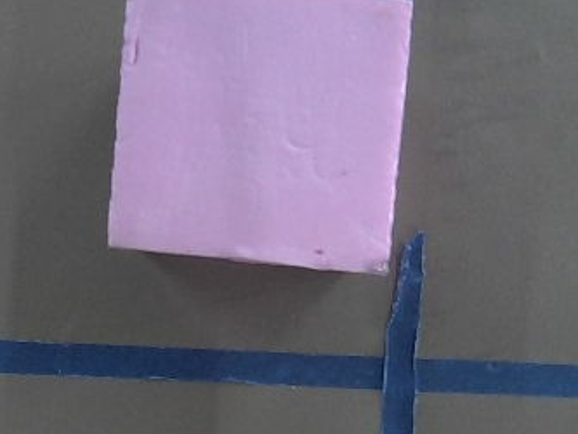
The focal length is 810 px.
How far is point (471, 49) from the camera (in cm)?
23.3
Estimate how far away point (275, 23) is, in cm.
17.5
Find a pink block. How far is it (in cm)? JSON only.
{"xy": [264, 94], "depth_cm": 17.5}
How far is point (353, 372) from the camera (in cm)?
23.6
